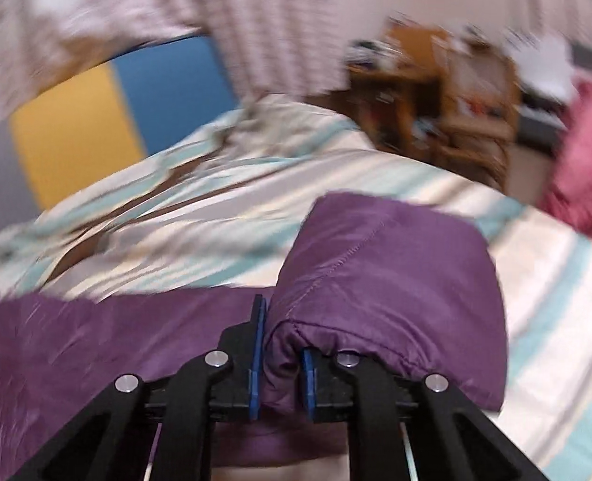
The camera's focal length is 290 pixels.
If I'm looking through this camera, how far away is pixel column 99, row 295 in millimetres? 285
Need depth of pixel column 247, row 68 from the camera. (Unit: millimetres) 998
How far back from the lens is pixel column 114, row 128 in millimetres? 741
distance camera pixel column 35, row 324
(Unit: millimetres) 234
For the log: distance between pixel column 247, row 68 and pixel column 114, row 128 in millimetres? 568
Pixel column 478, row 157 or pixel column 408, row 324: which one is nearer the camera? pixel column 408, row 324
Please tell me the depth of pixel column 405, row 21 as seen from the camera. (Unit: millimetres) 1499
